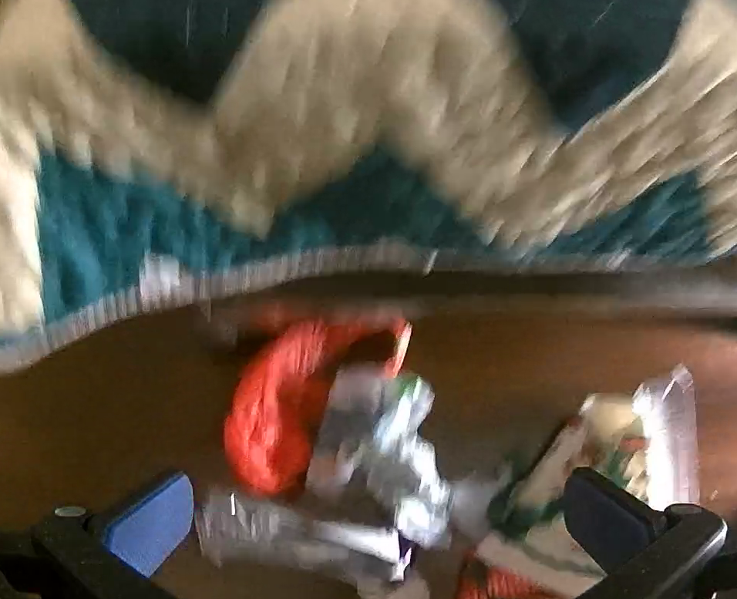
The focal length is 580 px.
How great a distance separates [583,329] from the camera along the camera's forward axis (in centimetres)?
53.7

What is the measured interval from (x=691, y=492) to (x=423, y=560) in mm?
270

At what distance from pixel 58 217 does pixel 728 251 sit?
0.389 m

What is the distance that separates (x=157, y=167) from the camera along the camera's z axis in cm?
23.4

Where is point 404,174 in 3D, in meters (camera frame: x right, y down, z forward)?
(0.015, -0.053, 0.241)

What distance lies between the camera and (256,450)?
440mm

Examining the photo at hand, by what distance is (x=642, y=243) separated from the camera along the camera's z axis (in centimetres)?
30.5

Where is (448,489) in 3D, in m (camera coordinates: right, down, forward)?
(0.065, 0.155, 0.451)

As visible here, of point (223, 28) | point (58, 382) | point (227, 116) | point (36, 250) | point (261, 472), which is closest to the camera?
point (223, 28)

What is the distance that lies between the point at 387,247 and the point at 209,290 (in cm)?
10.9

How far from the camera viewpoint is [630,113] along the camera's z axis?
0.205 metres

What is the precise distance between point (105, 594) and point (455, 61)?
0.605 feet

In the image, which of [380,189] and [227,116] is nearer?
[227,116]

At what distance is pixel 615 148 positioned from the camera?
0.223 metres

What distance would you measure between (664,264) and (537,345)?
20.3 centimetres

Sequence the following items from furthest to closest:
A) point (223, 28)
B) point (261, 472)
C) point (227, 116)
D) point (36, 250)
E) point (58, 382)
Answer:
point (58, 382), point (261, 472), point (36, 250), point (227, 116), point (223, 28)

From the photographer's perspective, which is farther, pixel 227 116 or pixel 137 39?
pixel 227 116

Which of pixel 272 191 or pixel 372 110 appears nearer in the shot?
pixel 372 110

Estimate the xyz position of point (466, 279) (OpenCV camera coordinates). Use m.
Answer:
(0.075, -0.016, 0.437)

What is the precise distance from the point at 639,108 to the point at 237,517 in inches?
15.16

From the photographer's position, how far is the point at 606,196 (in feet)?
0.834

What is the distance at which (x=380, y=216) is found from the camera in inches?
10.93

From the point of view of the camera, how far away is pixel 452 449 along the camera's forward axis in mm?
497
